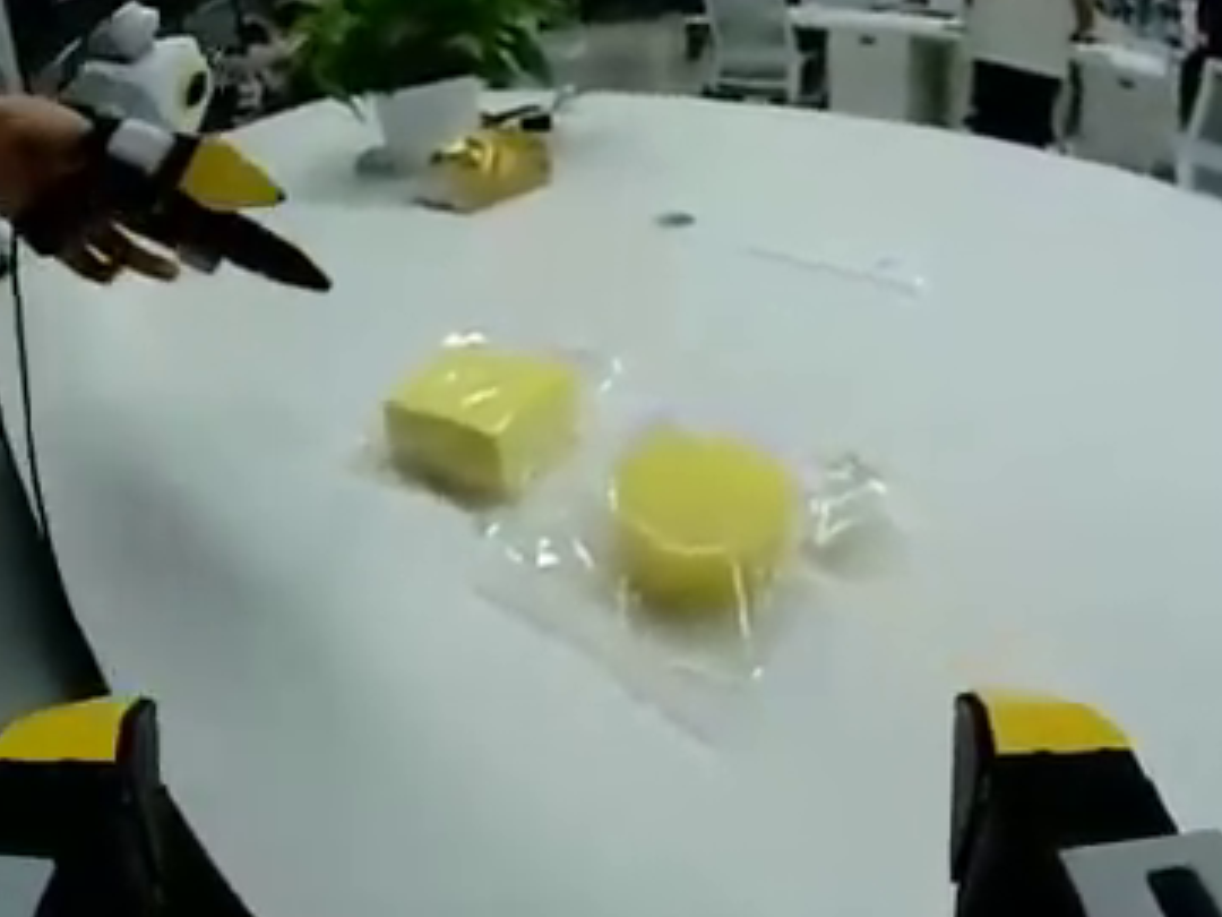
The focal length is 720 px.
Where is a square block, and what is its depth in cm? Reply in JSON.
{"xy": [480, 416], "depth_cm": 35.6}
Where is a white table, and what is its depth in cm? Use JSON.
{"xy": [1091, 439], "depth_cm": 32.4}
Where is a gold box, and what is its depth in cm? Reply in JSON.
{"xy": [490, 161], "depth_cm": 76.8}
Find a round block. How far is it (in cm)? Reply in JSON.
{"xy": [704, 511], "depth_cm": 28.8}
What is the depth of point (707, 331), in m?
0.480
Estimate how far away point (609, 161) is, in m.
0.880
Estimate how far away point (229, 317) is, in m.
0.621
